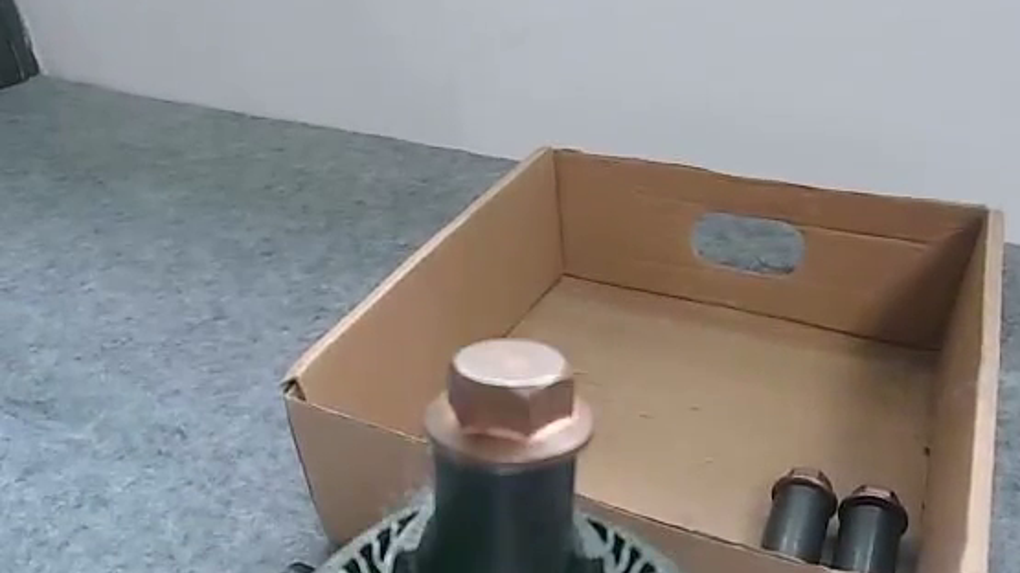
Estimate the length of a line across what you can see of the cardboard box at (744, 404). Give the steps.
True size: about 18.3 cm
Endpoints: (389, 277), (990, 492)
Size in the image = sqrt((990 - 389)^2 + (492 - 277)^2) = 638 px
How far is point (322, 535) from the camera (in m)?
0.27
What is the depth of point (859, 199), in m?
0.33
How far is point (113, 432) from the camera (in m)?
0.32
